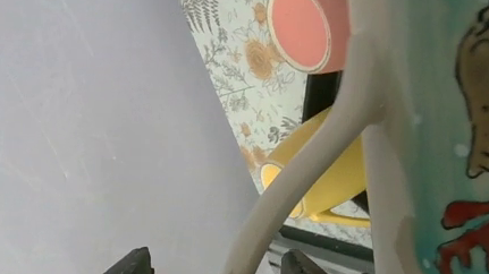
Input: Forward gap along the approach axis between gripper tips and the yellow mug at x=342, y=182? Reply in plain English.
Output: Depth-wise, along the approach, the yellow mug at x=342, y=182 lies in front of the fingers by 0.188 m.
Input: Does the yellow mug at x=342, y=182 lie left or right of the jaws? Reply in plain English.
Output: The yellow mug at x=342, y=182 lies to the gripper's right.
